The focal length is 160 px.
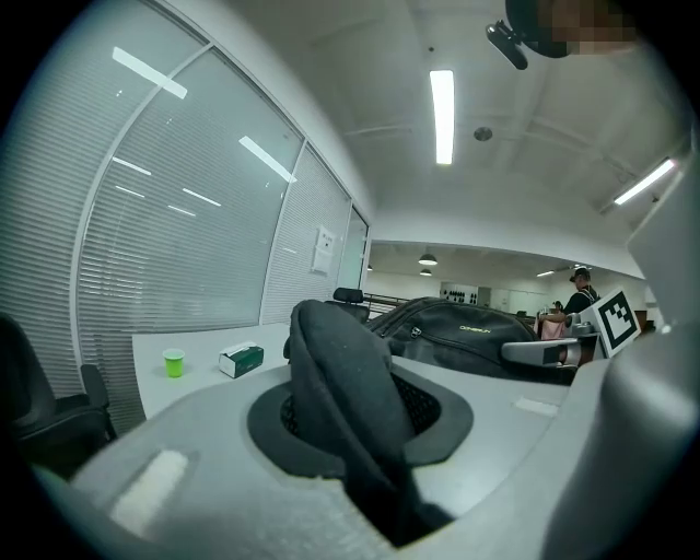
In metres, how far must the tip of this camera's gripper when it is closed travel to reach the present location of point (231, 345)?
0.85

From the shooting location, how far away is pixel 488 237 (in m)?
2.27

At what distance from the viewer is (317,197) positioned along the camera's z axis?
1537 mm

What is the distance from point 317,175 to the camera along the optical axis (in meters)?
1.48

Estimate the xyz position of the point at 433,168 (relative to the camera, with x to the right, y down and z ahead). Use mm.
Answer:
(1427, -1904, 2421)

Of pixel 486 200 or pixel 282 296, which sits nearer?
pixel 282 296

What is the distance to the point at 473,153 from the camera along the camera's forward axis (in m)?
1.87

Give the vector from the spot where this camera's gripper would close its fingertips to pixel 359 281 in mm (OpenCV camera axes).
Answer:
(118, 28, 2868)

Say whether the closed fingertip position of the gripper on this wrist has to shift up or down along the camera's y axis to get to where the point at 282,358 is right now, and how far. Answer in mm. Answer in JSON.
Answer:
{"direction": "down", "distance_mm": 323}

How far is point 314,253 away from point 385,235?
1.83m

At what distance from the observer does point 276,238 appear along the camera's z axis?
114.1cm

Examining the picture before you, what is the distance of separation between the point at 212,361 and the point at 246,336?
1.109 ft

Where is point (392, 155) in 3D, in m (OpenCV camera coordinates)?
(0.669, -2.047, 2.372)

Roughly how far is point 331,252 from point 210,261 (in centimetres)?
128.9

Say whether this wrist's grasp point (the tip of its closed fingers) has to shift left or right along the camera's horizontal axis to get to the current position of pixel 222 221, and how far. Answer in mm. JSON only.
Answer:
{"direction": "left", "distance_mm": 742}

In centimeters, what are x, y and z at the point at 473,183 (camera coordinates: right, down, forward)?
(226.7, -177.0, 244.3)

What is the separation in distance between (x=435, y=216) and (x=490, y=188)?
1.25 m

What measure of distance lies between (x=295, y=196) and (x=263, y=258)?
1.973 ft

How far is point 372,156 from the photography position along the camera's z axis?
247.2 cm

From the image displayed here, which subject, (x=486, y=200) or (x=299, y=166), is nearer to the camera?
(x=299, y=166)

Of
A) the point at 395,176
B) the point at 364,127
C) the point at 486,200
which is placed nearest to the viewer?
the point at 364,127

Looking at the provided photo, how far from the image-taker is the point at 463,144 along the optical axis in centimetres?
178.8

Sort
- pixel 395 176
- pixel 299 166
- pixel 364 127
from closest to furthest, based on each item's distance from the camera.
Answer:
pixel 299 166 < pixel 364 127 < pixel 395 176

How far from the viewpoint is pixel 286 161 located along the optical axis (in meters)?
1.08

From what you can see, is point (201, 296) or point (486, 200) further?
point (486, 200)

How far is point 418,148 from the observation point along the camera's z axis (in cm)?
206.6

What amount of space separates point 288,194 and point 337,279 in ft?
3.98
